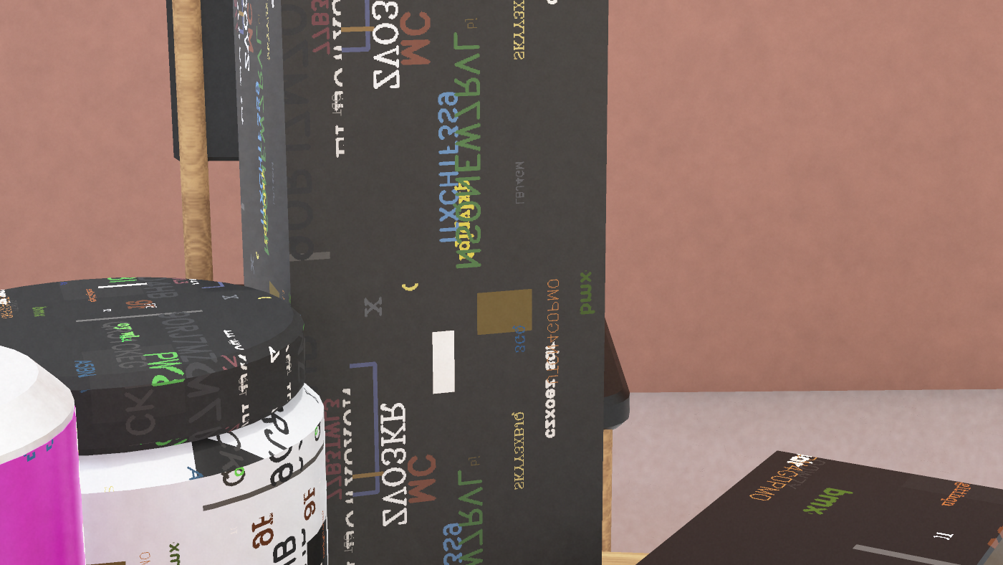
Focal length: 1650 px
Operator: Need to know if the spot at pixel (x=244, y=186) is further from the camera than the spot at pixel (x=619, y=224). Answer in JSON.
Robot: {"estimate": false}
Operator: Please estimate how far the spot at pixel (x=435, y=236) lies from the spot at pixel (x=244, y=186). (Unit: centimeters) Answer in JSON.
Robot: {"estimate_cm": 7}
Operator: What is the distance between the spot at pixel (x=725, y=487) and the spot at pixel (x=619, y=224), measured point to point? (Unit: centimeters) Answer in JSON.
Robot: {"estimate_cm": 57}
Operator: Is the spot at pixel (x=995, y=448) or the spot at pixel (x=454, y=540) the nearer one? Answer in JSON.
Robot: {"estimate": "spot at pixel (x=454, y=540)"}
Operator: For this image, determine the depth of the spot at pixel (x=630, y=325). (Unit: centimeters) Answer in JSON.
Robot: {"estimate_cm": 286}
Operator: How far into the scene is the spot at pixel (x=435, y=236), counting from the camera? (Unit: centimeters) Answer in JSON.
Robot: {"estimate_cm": 36}
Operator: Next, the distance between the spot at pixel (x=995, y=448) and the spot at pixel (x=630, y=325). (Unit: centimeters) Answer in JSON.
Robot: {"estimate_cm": 64}
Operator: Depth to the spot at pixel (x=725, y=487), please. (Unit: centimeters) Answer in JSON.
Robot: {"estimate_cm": 243}
